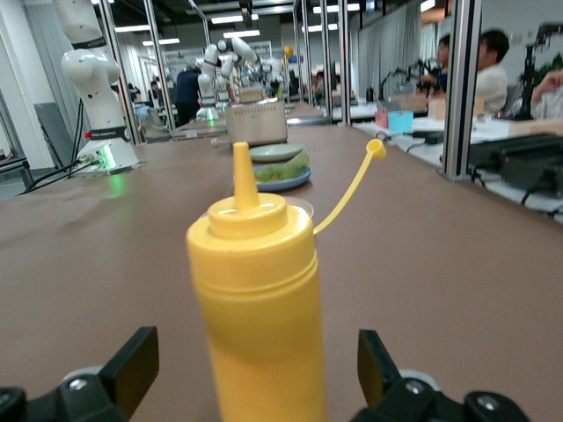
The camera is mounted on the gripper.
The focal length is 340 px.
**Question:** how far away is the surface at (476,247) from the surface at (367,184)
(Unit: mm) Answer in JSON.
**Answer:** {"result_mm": 343}

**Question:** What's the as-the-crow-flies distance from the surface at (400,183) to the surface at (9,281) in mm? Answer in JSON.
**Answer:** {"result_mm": 730}

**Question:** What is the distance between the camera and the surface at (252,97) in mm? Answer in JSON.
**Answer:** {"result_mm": 1427}

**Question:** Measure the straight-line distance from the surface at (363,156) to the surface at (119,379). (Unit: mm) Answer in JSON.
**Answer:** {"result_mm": 1019}

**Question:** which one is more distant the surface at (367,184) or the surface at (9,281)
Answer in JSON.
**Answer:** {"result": "surface at (367,184)"}

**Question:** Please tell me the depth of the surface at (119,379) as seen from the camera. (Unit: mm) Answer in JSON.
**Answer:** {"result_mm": 115}

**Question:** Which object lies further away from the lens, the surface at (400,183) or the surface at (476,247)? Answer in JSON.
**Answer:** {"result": "surface at (400,183)"}

